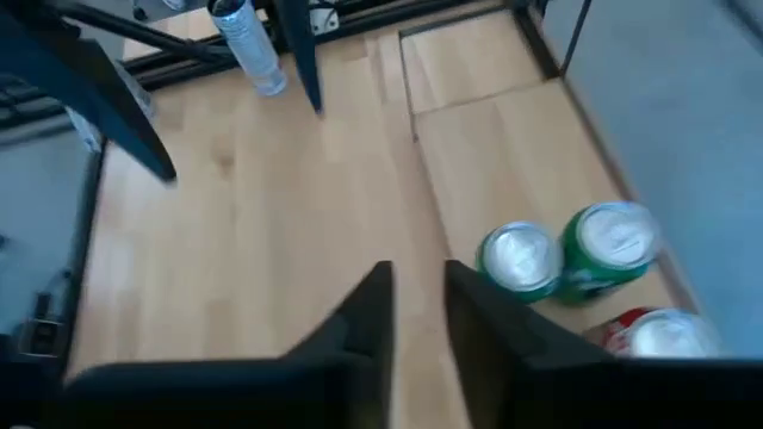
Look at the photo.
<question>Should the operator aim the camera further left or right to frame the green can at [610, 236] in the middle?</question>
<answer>right</answer>
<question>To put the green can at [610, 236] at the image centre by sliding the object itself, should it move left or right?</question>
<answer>left</answer>
